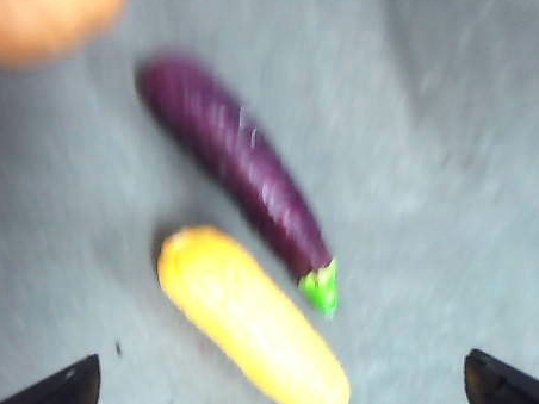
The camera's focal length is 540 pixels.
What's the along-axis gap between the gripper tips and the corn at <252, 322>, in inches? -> 4.7 inches.
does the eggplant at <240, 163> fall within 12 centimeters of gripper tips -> No.
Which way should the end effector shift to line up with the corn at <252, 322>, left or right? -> Left.
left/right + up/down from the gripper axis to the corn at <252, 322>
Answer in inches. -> Left 0.6 inches / down 1.9 inches.
